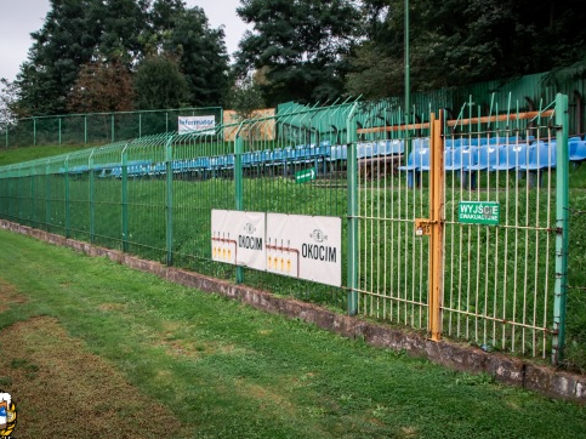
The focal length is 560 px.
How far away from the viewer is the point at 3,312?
800 centimetres

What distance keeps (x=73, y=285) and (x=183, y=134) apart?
3.34 meters

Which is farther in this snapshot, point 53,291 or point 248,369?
point 53,291

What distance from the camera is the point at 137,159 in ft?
38.9

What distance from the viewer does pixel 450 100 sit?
23.8 m

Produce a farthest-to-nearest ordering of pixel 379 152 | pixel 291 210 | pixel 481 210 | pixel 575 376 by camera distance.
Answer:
pixel 291 210, pixel 379 152, pixel 481 210, pixel 575 376

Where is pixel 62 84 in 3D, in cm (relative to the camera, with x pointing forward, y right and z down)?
(5386, -2192, -1288)

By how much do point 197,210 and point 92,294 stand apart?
219cm

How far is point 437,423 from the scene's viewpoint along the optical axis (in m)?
4.19

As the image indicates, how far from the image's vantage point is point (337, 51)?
45.6 metres

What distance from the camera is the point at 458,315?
5.39 meters

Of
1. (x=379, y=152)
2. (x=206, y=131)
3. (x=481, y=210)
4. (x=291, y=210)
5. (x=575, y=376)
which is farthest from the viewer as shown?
(x=206, y=131)

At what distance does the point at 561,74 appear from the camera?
787 inches

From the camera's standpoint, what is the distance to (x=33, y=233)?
1935 centimetres

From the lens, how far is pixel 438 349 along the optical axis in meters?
5.42

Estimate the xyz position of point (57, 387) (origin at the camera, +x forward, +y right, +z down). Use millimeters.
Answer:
(5169, -2129, 1521)

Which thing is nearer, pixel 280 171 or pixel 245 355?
pixel 245 355

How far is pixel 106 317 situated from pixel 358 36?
36.5m

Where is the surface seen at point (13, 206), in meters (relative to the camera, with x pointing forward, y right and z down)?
(22.13, -10.84, -0.50)

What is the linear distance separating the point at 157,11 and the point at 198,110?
3001 cm

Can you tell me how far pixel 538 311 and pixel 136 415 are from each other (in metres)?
4.13

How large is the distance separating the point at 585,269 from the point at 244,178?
15.8 feet
